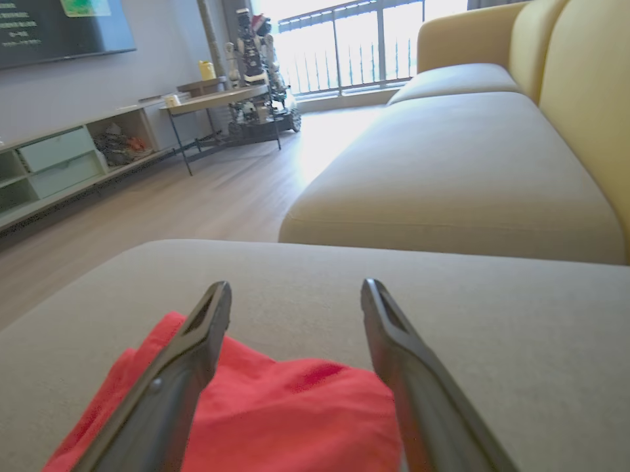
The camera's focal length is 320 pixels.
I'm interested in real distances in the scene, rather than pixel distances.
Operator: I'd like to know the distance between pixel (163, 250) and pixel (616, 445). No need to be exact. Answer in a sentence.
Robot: It's about 56 cm.
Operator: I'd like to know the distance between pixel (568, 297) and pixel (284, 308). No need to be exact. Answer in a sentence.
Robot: It's about 26 cm.
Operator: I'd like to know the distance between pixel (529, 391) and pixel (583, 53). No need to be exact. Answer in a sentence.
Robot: It's about 99 cm.
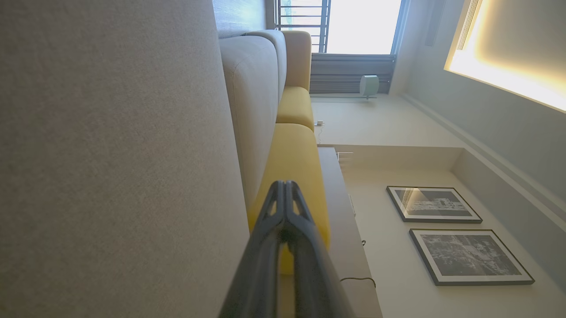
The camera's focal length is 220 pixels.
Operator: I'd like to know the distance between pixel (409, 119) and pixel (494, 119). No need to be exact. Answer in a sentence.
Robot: It's about 88 cm.
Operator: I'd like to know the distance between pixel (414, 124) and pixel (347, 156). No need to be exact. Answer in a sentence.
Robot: It's about 113 cm.
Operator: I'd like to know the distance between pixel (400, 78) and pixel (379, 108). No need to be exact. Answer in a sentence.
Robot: It's about 99 cm.
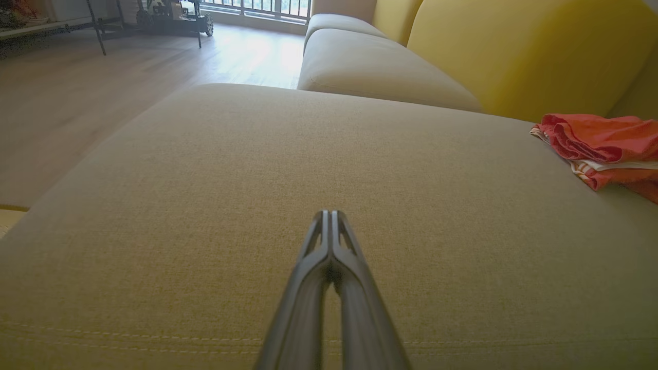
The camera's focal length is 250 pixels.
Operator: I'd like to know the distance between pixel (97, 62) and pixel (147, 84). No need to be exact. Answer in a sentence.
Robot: It's about 55 cm.
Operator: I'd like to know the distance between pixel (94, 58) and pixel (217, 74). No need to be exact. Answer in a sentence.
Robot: It's about 84 cm.
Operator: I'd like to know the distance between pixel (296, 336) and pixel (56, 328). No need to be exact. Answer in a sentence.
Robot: It's about 20 cm.
